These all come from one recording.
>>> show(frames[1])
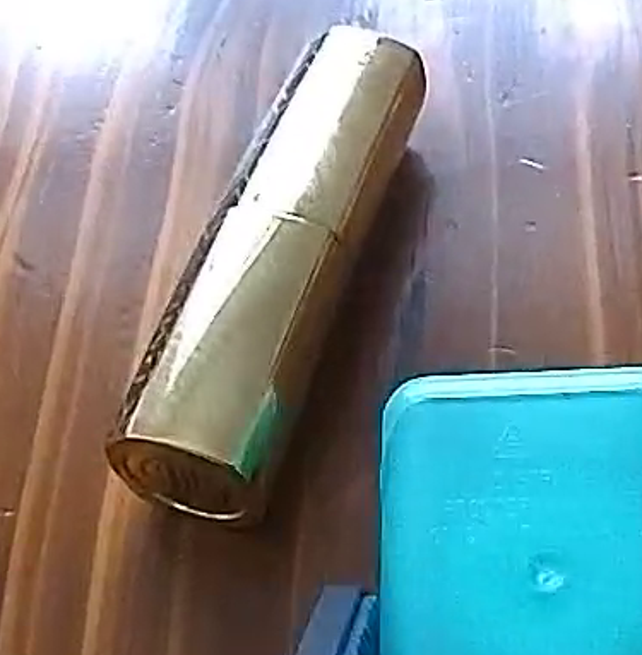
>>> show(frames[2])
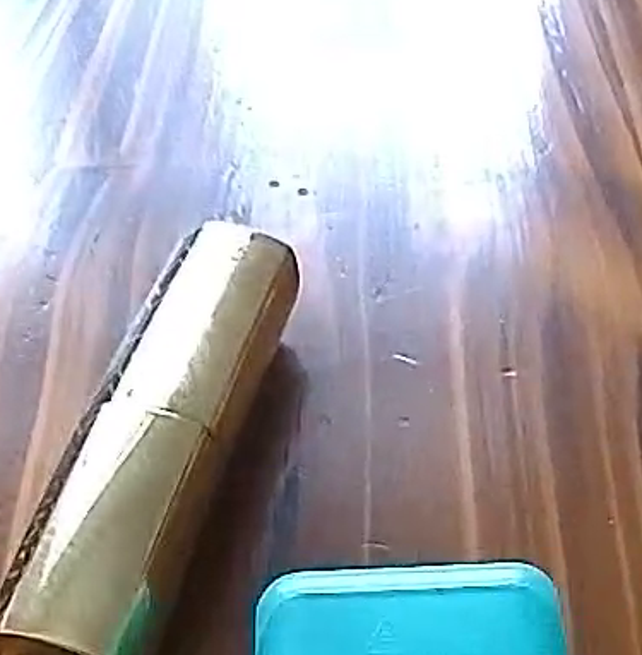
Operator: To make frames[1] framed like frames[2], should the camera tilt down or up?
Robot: Up
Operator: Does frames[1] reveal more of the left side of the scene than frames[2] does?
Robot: Yes
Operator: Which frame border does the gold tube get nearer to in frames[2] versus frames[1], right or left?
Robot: Left
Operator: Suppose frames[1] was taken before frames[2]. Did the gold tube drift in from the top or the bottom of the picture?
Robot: The top
